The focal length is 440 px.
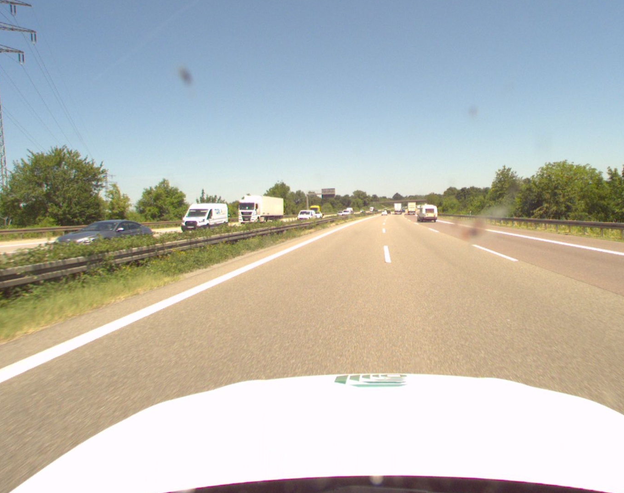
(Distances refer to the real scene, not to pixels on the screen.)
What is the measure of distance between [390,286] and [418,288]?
577 millimetres

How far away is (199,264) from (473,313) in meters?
9.10

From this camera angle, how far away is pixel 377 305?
23.4 ft

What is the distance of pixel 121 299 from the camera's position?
874cm

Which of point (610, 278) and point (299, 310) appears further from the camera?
point (610, 278)

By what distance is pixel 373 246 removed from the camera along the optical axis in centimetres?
1872

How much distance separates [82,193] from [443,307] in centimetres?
4485

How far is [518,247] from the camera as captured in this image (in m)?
16.4

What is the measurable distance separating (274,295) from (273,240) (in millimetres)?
15117

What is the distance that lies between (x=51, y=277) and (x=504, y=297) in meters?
8.21

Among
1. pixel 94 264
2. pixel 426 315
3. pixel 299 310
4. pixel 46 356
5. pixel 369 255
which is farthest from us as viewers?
pixel 369 255

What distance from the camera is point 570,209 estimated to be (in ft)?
121

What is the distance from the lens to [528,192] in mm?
43356

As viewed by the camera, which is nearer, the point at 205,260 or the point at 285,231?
the point at 205,260

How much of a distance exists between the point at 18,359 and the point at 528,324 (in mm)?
5977

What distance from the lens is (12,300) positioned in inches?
313

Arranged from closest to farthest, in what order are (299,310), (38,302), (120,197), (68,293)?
(299,310), (38,302), (68,293), (120,197)

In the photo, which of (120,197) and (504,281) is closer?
(504,281)

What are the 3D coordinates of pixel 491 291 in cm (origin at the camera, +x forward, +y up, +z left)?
(786, -82, -331)

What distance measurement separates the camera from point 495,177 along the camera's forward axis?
2450 inches

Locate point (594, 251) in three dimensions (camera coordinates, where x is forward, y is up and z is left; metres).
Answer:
(14.30, -0.19, -9.75)

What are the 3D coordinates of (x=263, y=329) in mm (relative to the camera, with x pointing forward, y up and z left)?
(5941, -1029, 580)

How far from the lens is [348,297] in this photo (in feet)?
25.9
